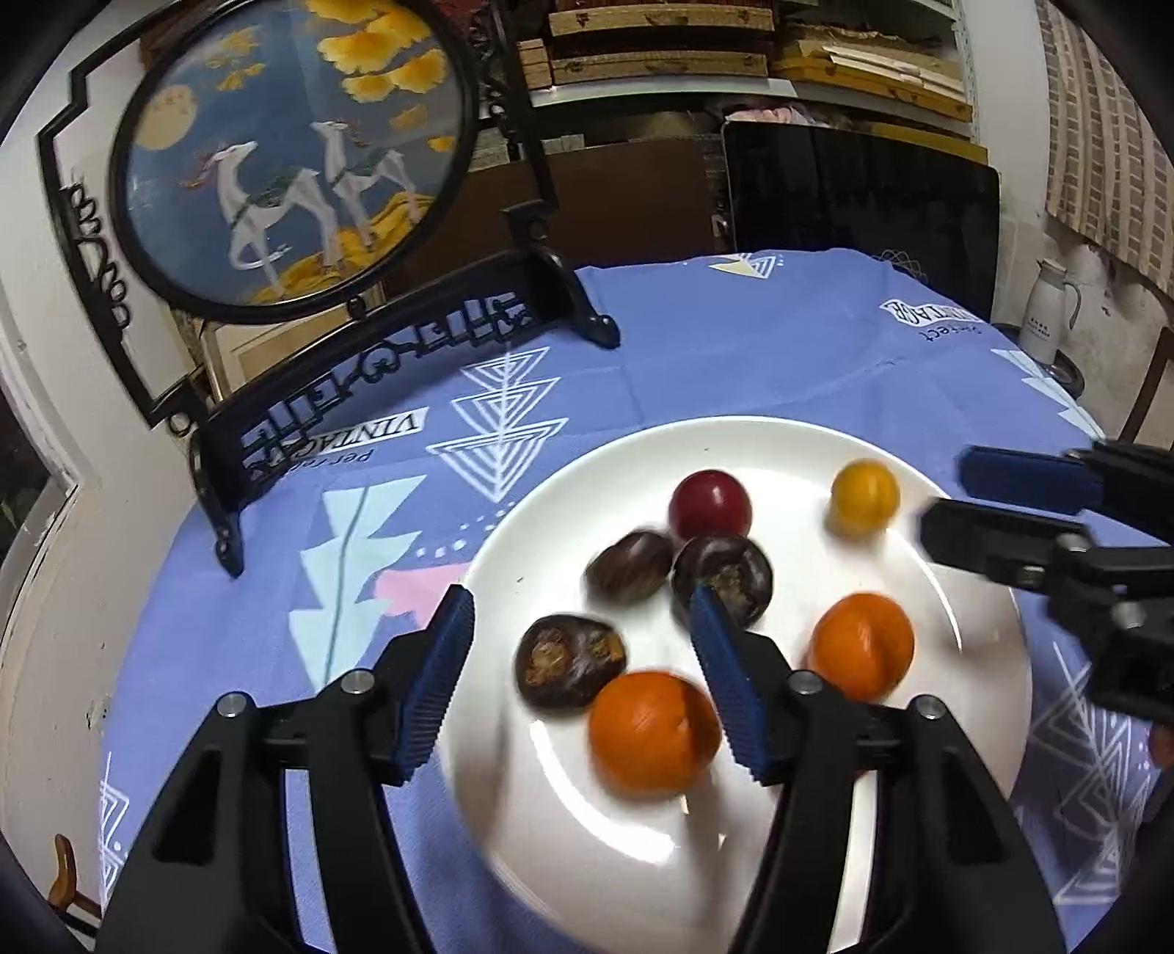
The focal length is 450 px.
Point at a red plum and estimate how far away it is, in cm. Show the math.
Pixel: (710, 505)
Edge pixels: (668, 508), (750, 500)
Span in the image = sqrt((750 - 668)^2 + (508 - 500)^2) = 82 px
Physical span: about 3.8 cm
Distance = focal length * physical span / span in the image = 450 * 3.8 / 82 = 20.9 cm
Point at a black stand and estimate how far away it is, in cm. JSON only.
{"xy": [293, 147], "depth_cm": 21.0}
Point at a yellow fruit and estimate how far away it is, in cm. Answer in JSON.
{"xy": [866, 494], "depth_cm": 18.0}
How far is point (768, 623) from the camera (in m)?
0.182
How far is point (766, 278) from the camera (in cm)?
45.7
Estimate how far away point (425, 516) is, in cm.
27.5
